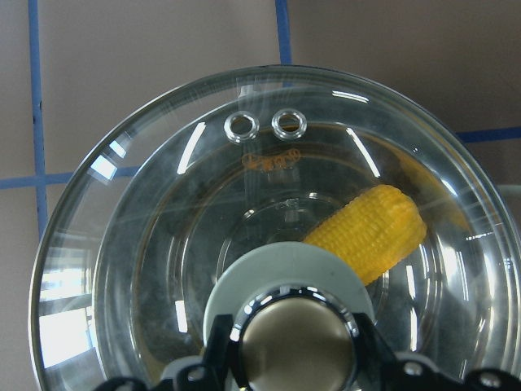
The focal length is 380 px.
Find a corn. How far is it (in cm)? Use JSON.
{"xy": [377, 230], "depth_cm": 23.8}
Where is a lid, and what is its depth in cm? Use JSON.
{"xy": [239, 159], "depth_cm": 24.7}
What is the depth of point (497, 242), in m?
0.20
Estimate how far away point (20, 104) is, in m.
0.37
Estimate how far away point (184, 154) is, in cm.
23.3
